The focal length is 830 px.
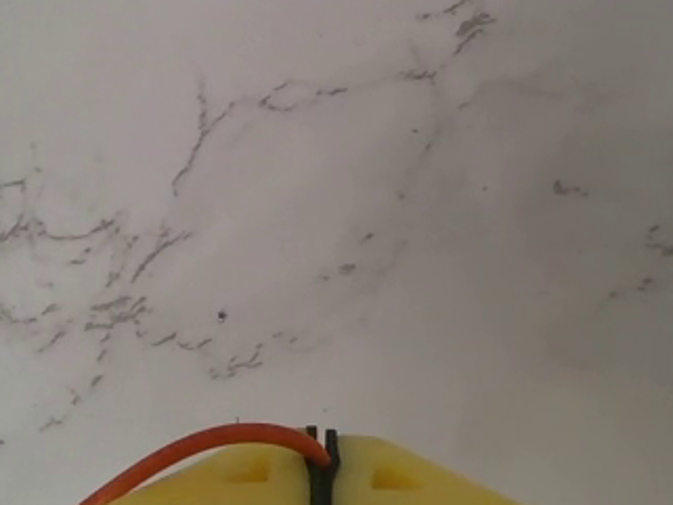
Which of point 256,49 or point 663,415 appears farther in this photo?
point 256,49

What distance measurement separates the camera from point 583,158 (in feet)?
0.37

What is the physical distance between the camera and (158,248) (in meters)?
0.14

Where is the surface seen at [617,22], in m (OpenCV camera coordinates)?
(0.038, -0.031, 0.110)

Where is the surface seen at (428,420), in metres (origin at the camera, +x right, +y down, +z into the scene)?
(0.013, 0.024, 0.122)

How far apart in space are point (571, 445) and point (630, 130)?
0.04 meters

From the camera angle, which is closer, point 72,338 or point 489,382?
point 489,382

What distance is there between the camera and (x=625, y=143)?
0.360 ft

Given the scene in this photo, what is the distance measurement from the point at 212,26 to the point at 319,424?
69mm

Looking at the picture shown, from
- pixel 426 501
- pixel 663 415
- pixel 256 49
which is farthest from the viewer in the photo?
pixel 256 49

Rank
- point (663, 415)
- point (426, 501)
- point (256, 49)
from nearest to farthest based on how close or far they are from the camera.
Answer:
point (426, 501) < point (663, 415) < point (256, 49)

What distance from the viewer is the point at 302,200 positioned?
0.432 feet

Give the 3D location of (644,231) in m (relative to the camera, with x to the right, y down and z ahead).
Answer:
(0.040, -0.003, 0.109)

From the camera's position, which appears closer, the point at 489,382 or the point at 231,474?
the point at 231,474

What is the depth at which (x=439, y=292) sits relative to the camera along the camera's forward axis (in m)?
0.12

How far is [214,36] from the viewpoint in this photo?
0.459 ft

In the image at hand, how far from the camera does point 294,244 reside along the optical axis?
132 millimetres

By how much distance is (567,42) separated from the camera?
0.371 ft

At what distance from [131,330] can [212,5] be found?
0.06 m

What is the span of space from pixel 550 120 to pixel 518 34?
0.01 m

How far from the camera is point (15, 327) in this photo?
160 mm

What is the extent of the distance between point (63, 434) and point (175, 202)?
4.8 cm

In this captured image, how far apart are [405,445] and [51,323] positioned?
72mm
